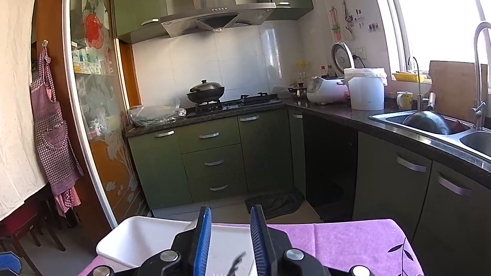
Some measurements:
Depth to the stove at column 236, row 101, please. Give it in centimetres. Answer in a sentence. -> The camera sees the stove at column 236, row 101 at a depth of 181.3 centimetres.
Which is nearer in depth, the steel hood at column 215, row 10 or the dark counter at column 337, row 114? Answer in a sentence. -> Of the steel hood at column 215, row 10 and the dark counter at column 337, row 114, nearest the camera position is the dark counter.
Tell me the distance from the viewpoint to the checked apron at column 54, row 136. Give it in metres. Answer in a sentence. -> The camera is separated from the checked apron at column 54, row 136 by 0.959 metres.
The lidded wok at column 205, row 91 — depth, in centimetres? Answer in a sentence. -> From the lens, the lidded wok at column 205, row 91 is about 171.3 centimetres away.
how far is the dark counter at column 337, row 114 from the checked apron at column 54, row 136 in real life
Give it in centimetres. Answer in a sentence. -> The Euclidean distance from the checked apron at column 54, row 136 to the dark counter at column 337, row 114 measures 149.9 centimetres.
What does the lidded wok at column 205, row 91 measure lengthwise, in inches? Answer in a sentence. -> Physically, the lidded wok at column 205, row 91 is about 12.4 inches in length.
